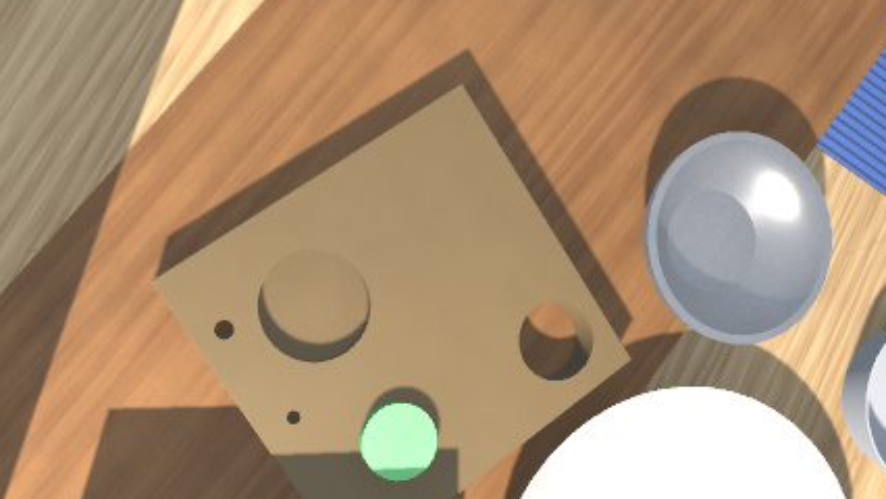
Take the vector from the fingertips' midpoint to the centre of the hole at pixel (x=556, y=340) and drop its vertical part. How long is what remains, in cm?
12
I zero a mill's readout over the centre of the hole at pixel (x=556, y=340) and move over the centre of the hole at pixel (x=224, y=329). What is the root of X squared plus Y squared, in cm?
15
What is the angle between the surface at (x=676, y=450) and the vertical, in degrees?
90
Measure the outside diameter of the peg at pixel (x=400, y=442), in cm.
3
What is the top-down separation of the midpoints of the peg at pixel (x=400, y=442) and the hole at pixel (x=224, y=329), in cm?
9
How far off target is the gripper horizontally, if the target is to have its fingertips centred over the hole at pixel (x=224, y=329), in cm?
3
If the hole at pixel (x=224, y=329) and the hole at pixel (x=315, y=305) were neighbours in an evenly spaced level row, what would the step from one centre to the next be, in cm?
4
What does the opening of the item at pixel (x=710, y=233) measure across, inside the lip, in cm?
9
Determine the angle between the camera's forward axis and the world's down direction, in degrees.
17
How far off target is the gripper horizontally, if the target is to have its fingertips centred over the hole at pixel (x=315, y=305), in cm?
3
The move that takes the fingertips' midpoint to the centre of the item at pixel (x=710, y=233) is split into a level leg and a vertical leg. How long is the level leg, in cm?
22
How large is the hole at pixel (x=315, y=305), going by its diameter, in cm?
5
